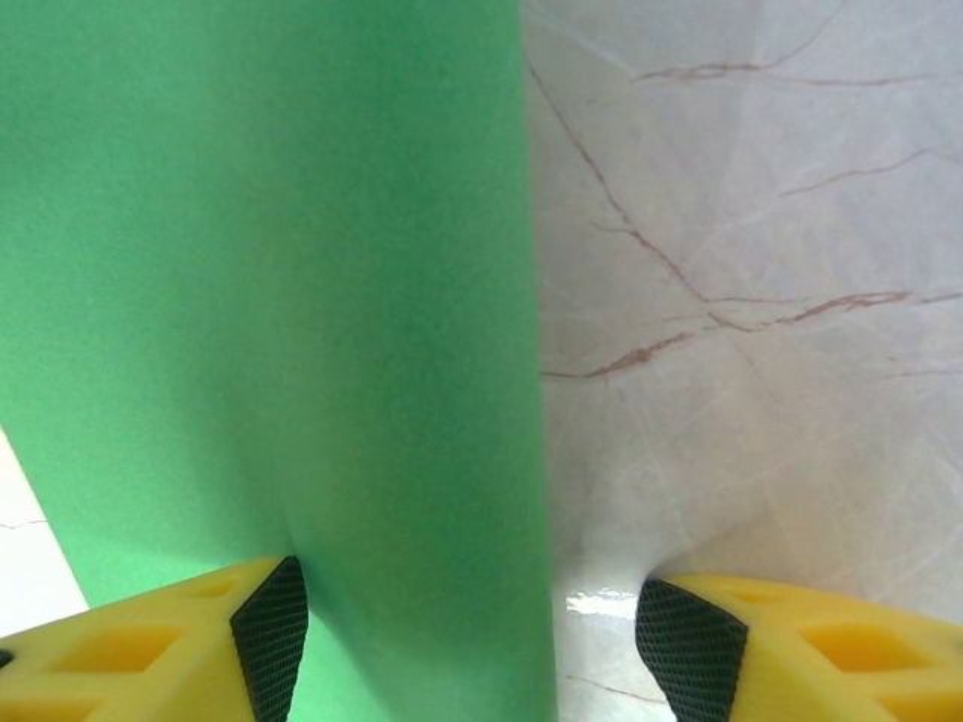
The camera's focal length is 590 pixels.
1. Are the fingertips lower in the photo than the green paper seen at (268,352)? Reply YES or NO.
YES.
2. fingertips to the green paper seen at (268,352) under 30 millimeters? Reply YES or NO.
NO.
